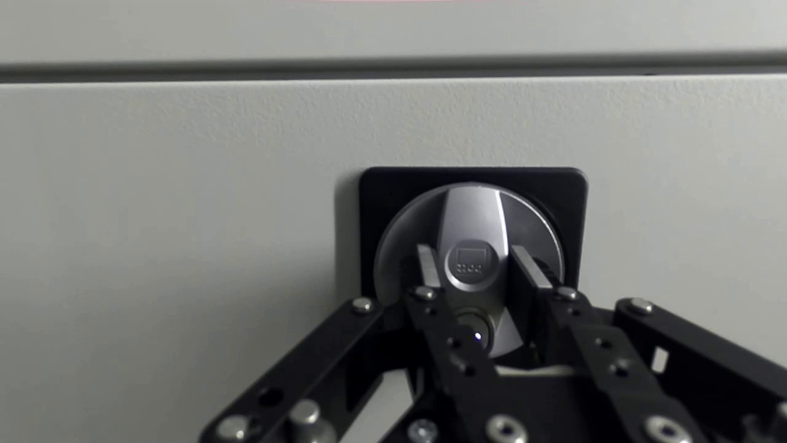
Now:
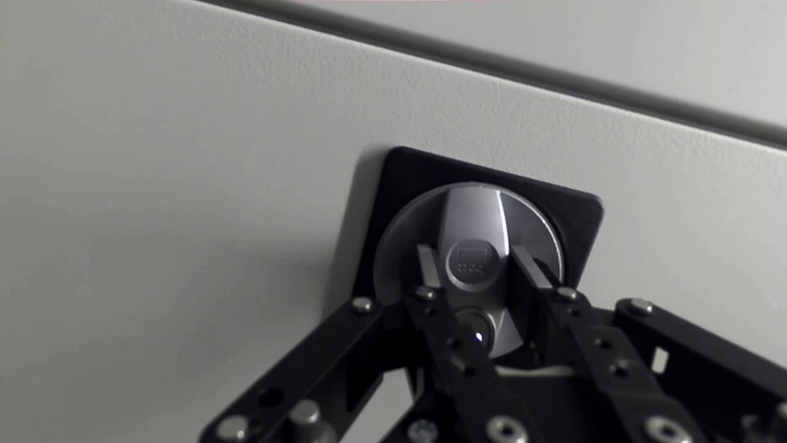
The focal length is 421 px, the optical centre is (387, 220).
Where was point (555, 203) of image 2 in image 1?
[535, 186]
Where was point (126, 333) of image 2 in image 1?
[169, 395]
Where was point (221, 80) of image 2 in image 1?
[192, 148]
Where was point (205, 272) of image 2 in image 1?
[223, 325]
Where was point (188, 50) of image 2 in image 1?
[157, 129]
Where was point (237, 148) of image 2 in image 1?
[223, 206]
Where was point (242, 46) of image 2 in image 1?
[203, 112]
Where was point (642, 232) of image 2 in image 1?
[634, 193]
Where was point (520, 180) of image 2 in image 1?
[494, 172]
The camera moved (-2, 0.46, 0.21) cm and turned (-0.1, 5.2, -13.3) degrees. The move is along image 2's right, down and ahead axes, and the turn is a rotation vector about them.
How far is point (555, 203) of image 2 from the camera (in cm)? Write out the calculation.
In image 1: (535, 186)
Lens distortion: small
Corrected for the turn = (535, 186) rotated by (0.1, -5.2, 13.3) degrees = (497, 216)
Shift in x = 497 − 555 = -58 px
Pixels from centre = 497 − 387 = 110 px
Depth = (focal length × move right − pixels from centre × move ahead) ÷ shift = (421 × (-2) − 110 × 0.21) ÷ (-58) = (-842 − 23.1) ÷ (-58) = -865.1 ÷ (-58) = 14.9 cm
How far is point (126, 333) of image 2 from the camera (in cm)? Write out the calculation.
In image 1: (169, 395)
Lens distortion: small
Corrected for the turn = (169, 395) rotated by (0.1, -5.2, 13.3) degrees = (81, 342)
Shift in x = 81 − 126 = -45 px
Pixels from centre = 81 − 387 = -306 px
Depth = (focal length × move right − pixels from centre × move ahead) ÷ shift = (421 × (-2) − (-306) × 0.21) ÷ (-45) = (-842 − (-64.26)) ÷ (-45) = -777.74 ÷ (-45) = 17.3 cm
